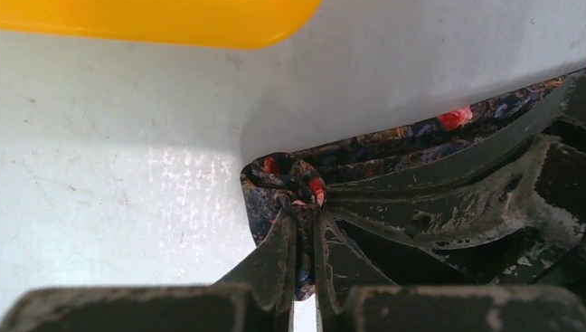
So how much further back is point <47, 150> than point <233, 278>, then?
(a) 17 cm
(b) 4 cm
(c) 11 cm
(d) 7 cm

d

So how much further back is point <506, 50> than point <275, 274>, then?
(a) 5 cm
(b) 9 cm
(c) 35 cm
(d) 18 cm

b

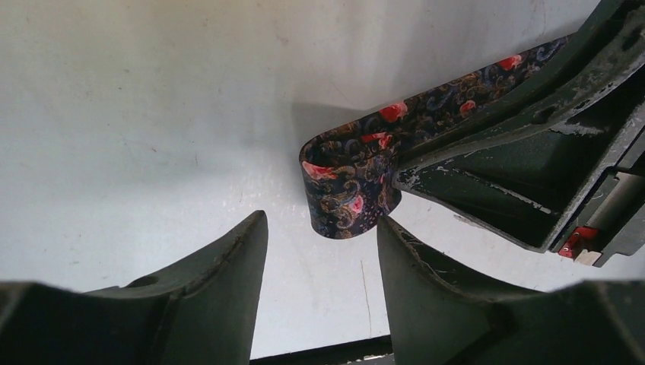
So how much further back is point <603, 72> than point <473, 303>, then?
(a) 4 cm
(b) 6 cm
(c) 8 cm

b

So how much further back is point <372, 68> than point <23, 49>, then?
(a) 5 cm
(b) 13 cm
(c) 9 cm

a

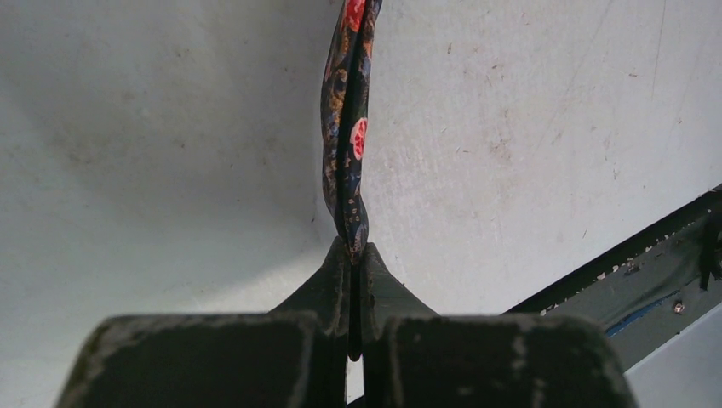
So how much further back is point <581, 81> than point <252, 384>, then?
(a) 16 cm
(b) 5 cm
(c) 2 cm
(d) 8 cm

a

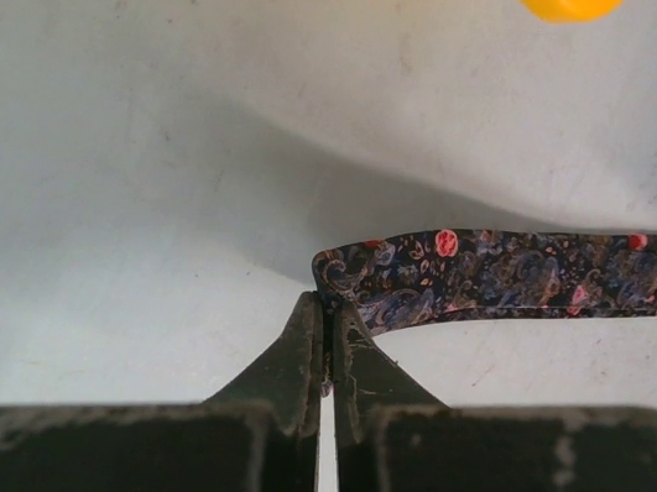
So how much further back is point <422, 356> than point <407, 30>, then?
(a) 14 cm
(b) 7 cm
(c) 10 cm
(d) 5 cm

d

